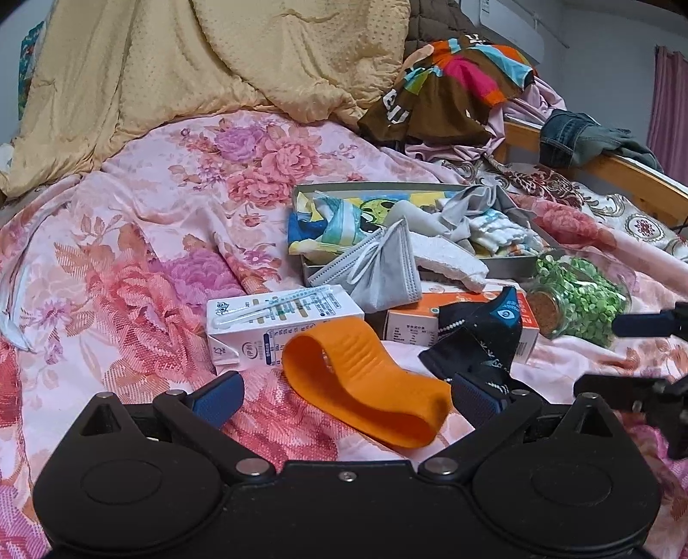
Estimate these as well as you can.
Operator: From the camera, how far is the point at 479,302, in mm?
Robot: Roughly 248 millimetres from the viewpoint.
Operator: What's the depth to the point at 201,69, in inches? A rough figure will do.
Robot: The camera is 24 inches from the point at 201,69.
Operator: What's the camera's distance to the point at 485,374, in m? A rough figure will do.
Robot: About 0.22 metres.
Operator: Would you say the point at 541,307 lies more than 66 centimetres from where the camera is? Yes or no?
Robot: no
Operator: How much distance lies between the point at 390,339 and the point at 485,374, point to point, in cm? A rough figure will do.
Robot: approx 8 centimetres
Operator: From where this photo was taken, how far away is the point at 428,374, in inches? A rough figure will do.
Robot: That's 9 inches.
